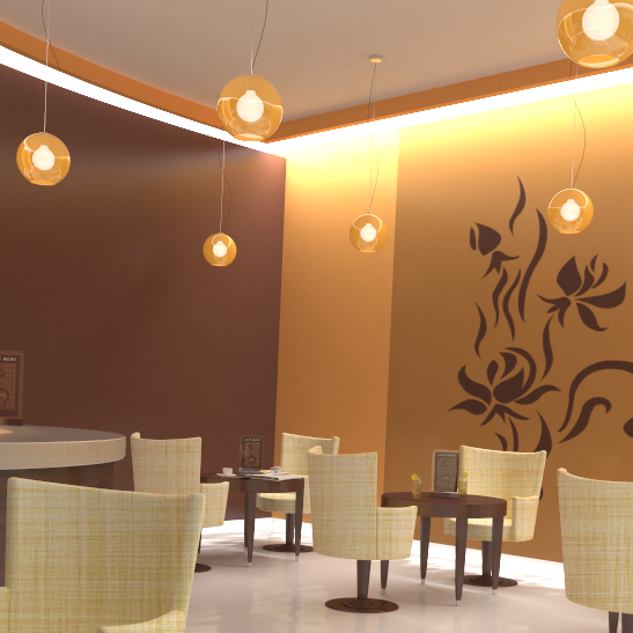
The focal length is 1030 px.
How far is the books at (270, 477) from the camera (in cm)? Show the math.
Edges: (246, 478), (303, 476)
True size ≈ 45.1 cm
Apparent size = √((303 − 246)² + (478 − 476)²) = 57 px
Depth = focal length × true size ÷ apparent size = 1030 × 45.1 ÷ 57 = 815.0 cm
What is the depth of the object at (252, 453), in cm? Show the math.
Edges: (251, 436), (249, 474)
True size ≈ 31.7 cm
Apparent size = √((251 − 249)² + (474 − 436)²) = 38 px
Depth = focal length × true size ÷ apparent size = 1030 × 31.7 ÷ 38 = 859.2 cm
